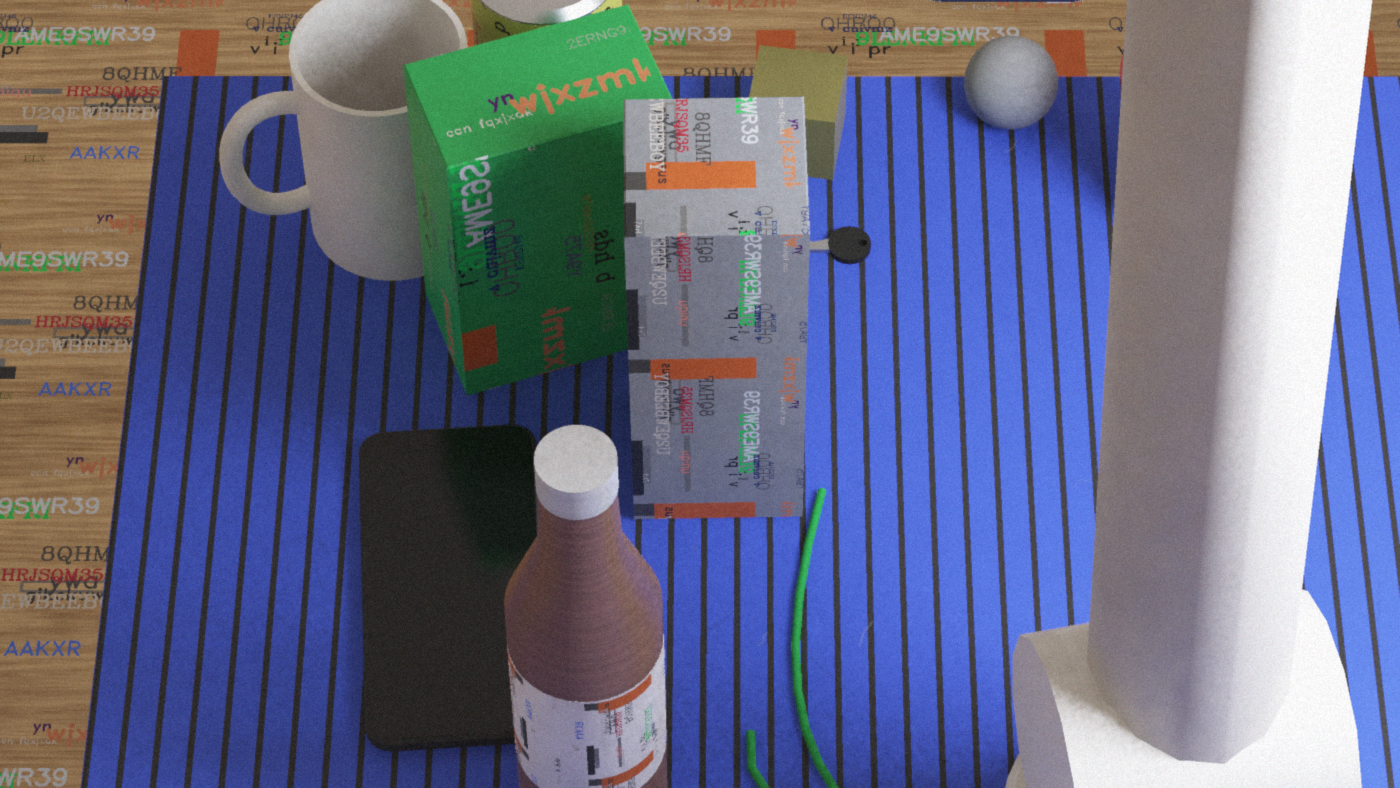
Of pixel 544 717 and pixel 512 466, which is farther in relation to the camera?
pixel 512 466

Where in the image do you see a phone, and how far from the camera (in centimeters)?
[441, 581], 165.2 centimeters

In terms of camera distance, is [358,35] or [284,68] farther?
[284,68]

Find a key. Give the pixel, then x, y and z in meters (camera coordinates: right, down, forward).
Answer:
[844, 245], at (0.065, -0.066, 1.764)

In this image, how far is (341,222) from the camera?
1.734m

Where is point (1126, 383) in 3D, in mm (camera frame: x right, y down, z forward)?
(144, -4, 1334)

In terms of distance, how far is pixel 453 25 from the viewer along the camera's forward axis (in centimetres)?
170.2

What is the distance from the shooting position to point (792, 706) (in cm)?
162.4

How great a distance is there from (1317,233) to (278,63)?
179.2 centimetres

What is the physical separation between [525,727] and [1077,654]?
0.218 metres

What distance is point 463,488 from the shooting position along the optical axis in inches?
66.15

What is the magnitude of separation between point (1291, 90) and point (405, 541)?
0.565 meters

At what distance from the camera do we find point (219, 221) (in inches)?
70.04

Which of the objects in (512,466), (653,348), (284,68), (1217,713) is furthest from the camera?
(284,68)

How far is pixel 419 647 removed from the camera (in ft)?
5.355

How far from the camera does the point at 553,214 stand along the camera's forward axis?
1642 millimetres

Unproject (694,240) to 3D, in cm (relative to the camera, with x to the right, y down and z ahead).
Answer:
(-0.2, -5.9, 152.8)

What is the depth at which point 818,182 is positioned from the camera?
1790 mm

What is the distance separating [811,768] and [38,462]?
4.135ft
